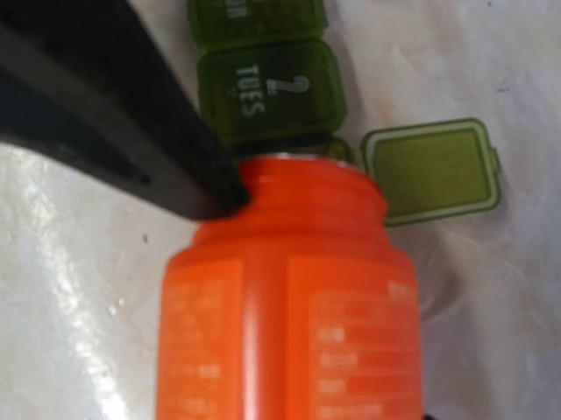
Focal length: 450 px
pixel (352, 406) depth (inches): 2.4
pixel (280, 171) depth from viewpoint (inches): 3.1
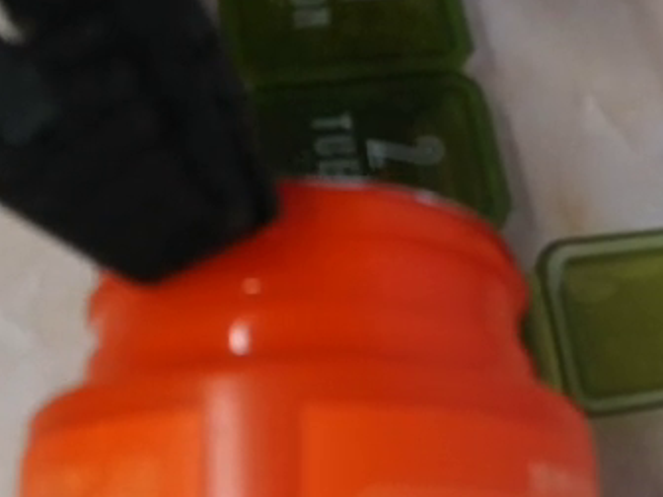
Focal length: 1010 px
pixel (644, 200) depth (inches): 7.3
pixel (95, 91) depth from viewpoint (inches): 2.6
